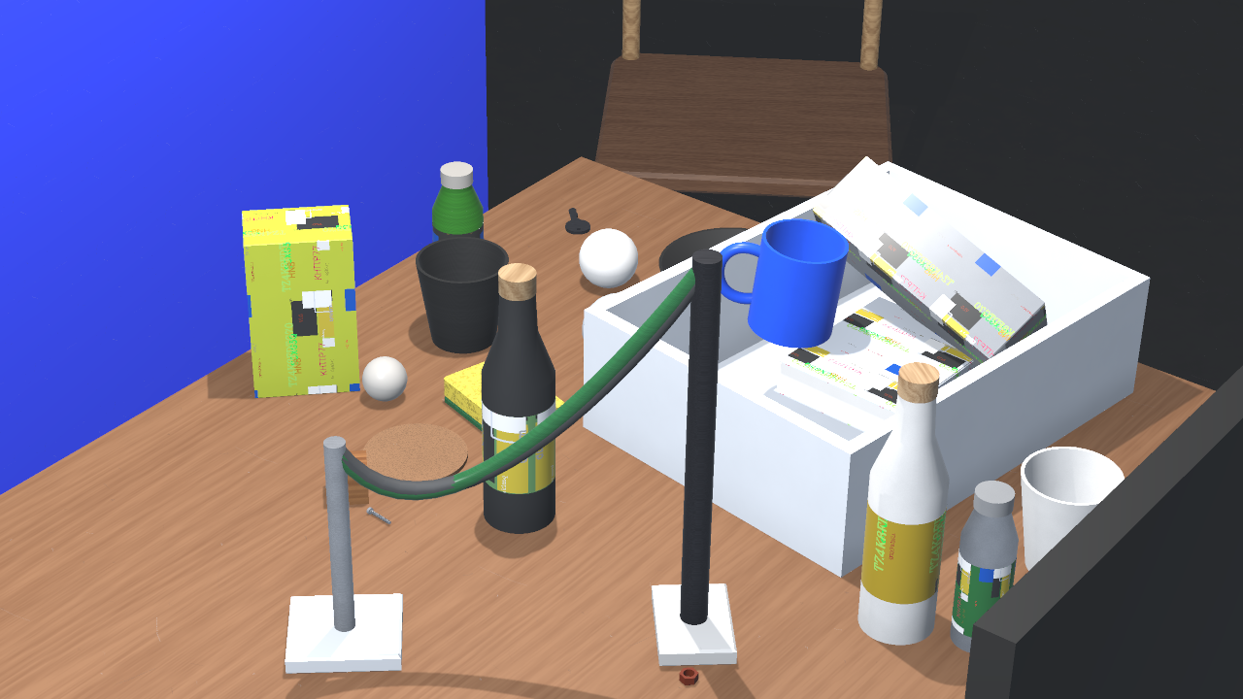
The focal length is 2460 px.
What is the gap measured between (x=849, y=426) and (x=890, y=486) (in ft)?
1.063

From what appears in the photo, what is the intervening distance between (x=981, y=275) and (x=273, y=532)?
641 millimetres

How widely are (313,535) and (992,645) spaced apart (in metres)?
1.088

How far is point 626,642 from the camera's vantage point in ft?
6.242

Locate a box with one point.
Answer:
(301, 300)

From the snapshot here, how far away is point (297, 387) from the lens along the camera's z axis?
2.187 meters

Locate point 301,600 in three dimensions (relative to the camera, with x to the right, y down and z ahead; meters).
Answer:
(-0.250, 0.196, 1.917)

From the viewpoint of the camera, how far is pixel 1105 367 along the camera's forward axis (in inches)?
85.03

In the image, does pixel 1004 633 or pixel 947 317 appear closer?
pixel 1004 633

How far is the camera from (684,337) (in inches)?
86.18

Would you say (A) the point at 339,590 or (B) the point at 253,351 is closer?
(A) the point at 339,590

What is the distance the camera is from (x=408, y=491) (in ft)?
5.975

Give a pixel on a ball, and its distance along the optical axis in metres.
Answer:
(385,379), 2.161 metres

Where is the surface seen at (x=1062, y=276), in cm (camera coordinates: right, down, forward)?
(39.7, -6.6, 220.9)

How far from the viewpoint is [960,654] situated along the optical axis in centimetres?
189.5

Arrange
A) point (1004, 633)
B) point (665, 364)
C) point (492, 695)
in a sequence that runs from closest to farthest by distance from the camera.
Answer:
point (1004, 633) < point (492, 695) < point (665, 364)

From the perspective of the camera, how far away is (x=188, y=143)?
2305 mm

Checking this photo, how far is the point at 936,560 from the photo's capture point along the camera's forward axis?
1.876 meters

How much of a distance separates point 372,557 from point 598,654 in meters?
0.220
